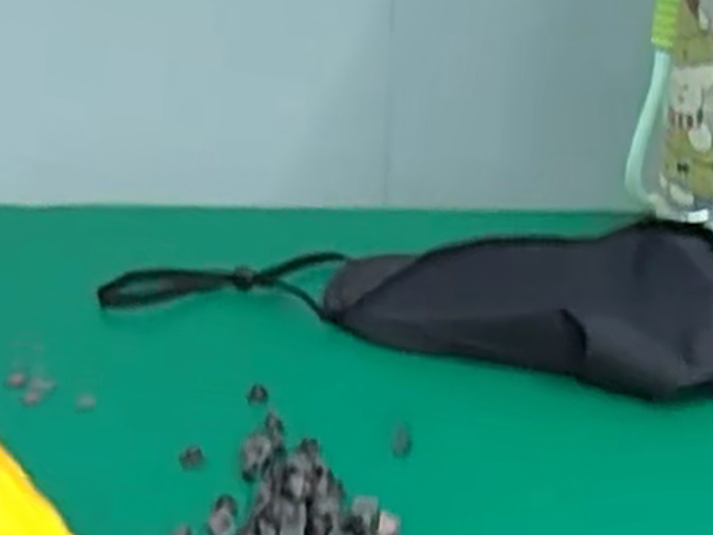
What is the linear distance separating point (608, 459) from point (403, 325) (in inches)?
4.10

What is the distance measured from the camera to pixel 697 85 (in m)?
0.397

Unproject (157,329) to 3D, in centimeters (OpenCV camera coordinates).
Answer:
(-6.8, 2.1, 39.3)

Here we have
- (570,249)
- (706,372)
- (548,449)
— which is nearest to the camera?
(706,372)

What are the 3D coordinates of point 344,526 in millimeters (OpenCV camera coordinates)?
(-3, 63, 275)

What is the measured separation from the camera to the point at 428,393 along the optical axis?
39.8 centimetres

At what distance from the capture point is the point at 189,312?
39.7cm

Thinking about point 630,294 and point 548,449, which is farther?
point 548,449

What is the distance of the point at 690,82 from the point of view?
1.309ft

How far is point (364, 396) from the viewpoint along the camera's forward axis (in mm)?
398

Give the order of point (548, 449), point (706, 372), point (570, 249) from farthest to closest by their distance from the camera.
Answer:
point (548, 449)
point (570, 249)
point (706, 372)

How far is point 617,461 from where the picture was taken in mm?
409

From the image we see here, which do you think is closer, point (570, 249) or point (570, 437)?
point (570, 249)

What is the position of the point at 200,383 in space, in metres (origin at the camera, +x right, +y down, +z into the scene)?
(-0.053, 0.040, 0.391)

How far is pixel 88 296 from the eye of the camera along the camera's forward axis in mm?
393

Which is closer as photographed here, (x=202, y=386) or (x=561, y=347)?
(x=561, y=347)

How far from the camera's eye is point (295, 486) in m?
0.291

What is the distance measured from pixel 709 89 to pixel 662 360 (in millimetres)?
116

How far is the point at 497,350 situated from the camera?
1.161 ft

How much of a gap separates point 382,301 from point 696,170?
0.130 metres

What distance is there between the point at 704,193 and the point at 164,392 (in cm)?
20.8

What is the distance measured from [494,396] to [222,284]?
0.106m
